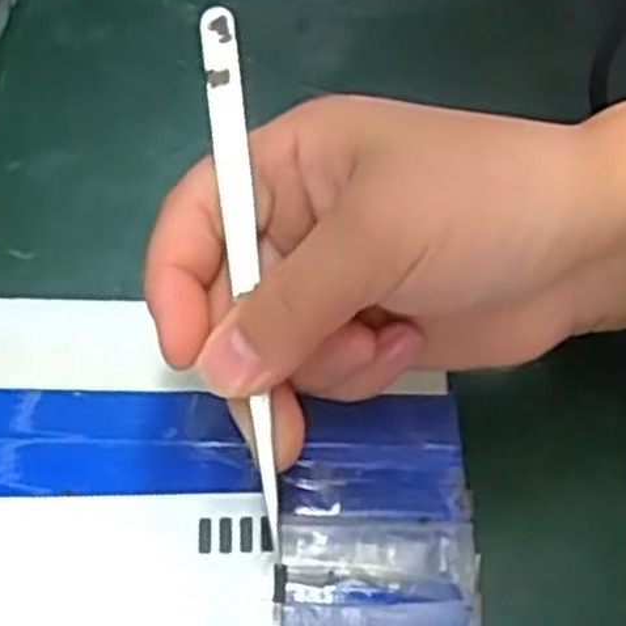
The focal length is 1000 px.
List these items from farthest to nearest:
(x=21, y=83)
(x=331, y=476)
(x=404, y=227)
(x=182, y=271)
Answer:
1. (x=21, y=83)
2. (x=331, y=476)
3. (x=182, y=271)
4. (x=404, y=227)

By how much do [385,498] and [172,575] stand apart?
0.058 metres

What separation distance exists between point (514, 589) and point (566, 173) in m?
0.105

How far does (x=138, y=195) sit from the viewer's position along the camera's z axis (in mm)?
325

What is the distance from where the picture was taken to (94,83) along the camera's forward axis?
0.357 meters

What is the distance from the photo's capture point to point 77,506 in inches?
9.83

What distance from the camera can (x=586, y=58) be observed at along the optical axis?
1.210ft

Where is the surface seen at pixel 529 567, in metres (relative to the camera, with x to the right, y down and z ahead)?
(0.055, 0.065, 0.257)

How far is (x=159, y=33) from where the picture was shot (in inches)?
14.59

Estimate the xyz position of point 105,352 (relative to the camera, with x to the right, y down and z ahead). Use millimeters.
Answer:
(-59, 11, 280)

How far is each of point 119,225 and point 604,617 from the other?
0.597ft

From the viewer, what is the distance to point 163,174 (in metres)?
0.330

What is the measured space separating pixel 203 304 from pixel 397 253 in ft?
0.163

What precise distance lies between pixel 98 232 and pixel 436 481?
133mm

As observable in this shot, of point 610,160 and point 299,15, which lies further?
point 299,15

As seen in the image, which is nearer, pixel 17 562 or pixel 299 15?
pixel 17 562

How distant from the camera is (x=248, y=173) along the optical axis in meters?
0.241

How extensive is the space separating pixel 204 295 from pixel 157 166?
105 mm

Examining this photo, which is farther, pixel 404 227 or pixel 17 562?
pixel 17 562

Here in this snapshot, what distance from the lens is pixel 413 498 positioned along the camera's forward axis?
0.258m

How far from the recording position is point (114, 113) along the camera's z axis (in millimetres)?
346

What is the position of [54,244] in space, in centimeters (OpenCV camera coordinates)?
(-8.2, -2.2, 31.0)

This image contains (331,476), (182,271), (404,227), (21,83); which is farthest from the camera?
(21,83)
